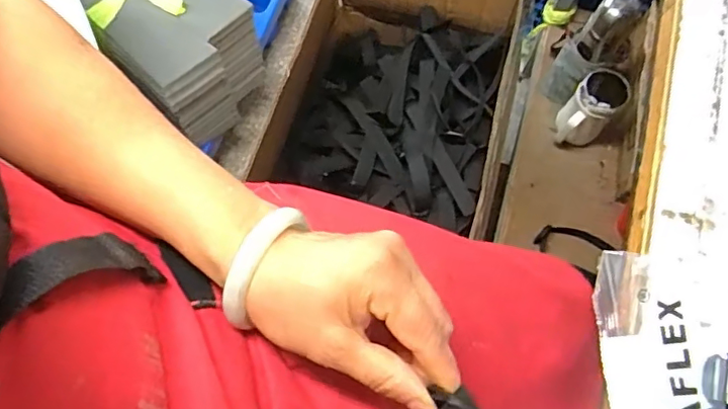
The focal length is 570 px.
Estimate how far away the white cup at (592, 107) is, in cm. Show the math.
Endpoints: (622, 74), (558, 144)
True span ~ 16.0 cm
Apparent span = sqrt((622 - 558)**2 + (144 - 74)**2) = 95 px
Distance from the camera = focal length * true span / apparent span = 570 * 16.0 / 95 = 96.0 cm
